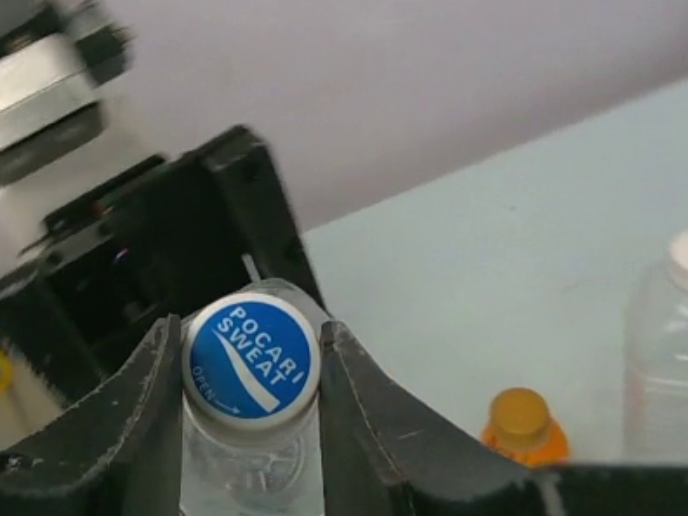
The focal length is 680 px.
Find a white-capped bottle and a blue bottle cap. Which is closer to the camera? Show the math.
White-capped bottle: at (251, 478), depth ~ 16.0 cm
Blue bottle cap: at (251, 348), depth ~ 13.5 cm
Compare the depths: 13.5 < 16.0
Answer: blue bottle cap
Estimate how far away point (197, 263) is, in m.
0.258
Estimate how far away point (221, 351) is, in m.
0.135
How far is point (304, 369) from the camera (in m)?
0.135
